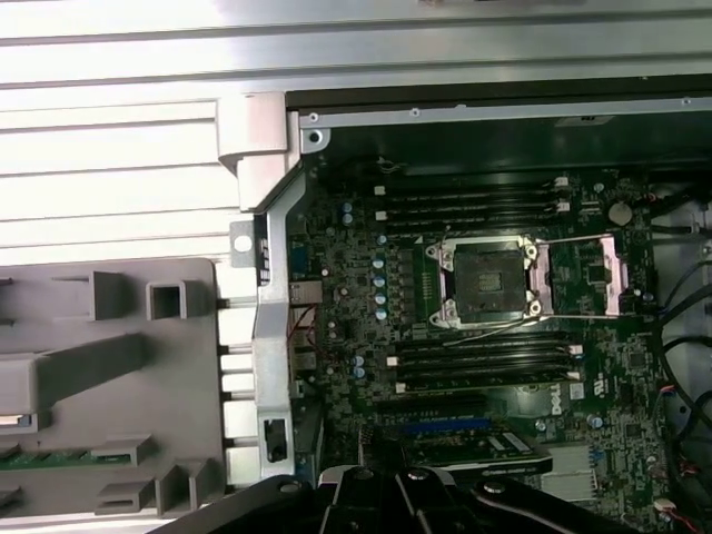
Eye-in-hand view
The actual distance between the case wall located at 273,335 and the socket located at 486,284 is close to 214 mm.
In terms of distance to the camera, between the surface at 614,156 and the case wall located at 273,335 the larger belongs to the surface at 614,156.
In this image, the depth of the socket located at 486,284 is roughly 363 mm.
The camera sees the surface at 359,424 at a depth of 360 mm.
A straight line from the surface at 624,471 to the surface at 614,156 would be 257 mm long.
